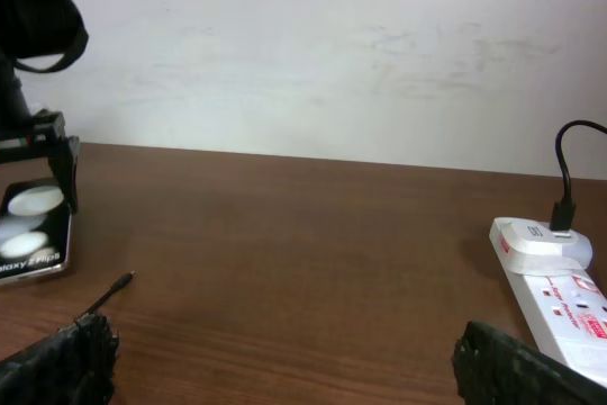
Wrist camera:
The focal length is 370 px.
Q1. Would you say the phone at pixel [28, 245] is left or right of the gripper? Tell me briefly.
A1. The phone at pixel [28, 245] lies to the gripper's left.

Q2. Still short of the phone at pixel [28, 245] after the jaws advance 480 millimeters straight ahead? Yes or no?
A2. No

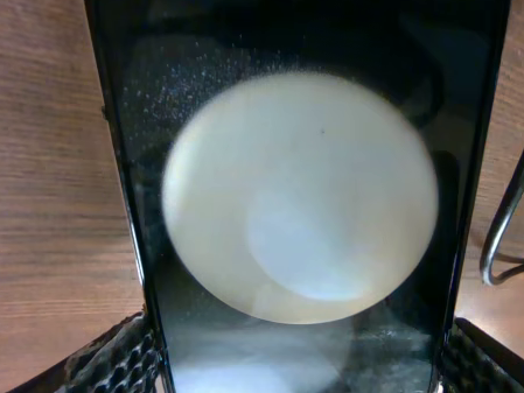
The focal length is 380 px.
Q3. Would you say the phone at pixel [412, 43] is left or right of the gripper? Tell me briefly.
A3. The phone at pixel [412, 43] lies to the gripper's right.

